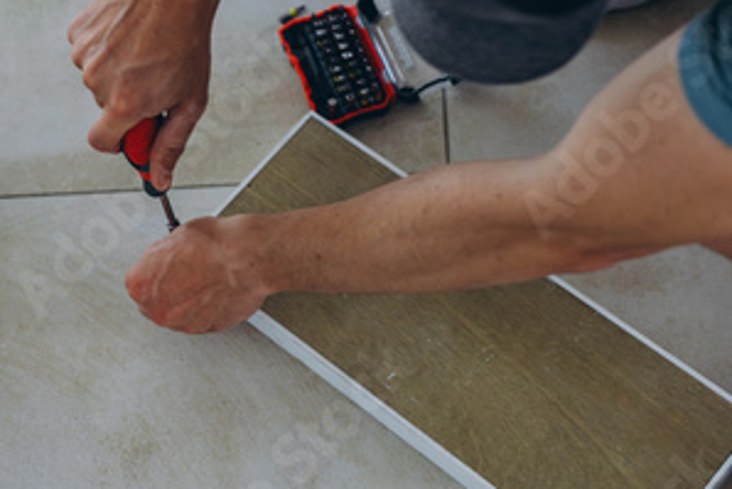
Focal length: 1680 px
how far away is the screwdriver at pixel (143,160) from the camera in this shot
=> The camera is 112.1 centimetres from the screwdriver at pixel (143,160).
